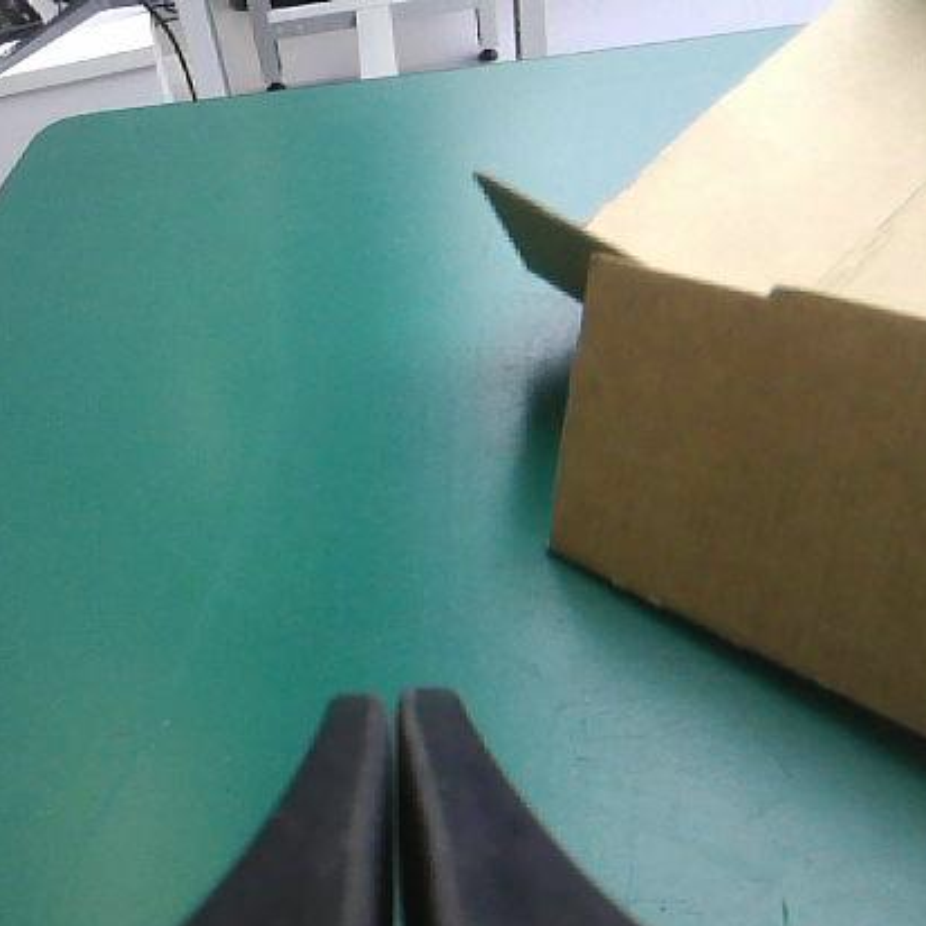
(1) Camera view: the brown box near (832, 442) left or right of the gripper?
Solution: right
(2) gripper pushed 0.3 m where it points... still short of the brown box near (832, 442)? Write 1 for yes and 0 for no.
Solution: 0
